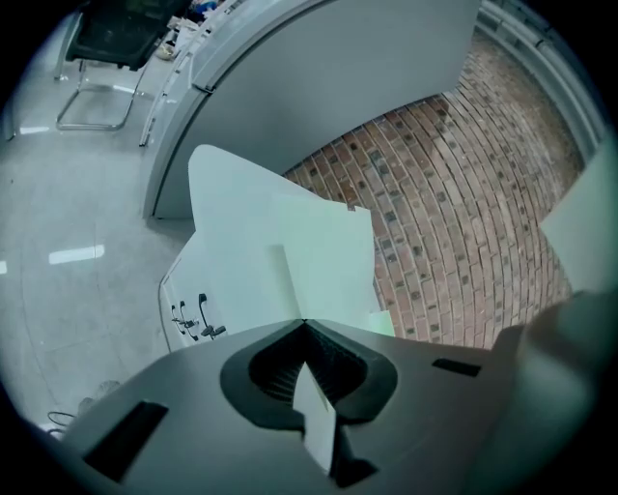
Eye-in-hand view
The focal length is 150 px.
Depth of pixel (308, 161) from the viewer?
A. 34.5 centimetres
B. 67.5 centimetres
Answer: B
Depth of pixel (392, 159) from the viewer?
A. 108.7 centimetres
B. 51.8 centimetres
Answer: B
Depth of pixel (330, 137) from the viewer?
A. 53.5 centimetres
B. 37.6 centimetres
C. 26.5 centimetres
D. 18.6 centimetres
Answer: A
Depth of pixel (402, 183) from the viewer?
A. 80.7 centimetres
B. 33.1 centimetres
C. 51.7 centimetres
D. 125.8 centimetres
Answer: C
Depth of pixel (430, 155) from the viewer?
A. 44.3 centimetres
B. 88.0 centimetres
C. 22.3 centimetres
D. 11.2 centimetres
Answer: A
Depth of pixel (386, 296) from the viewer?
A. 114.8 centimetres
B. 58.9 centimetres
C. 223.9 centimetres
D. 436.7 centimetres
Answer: B
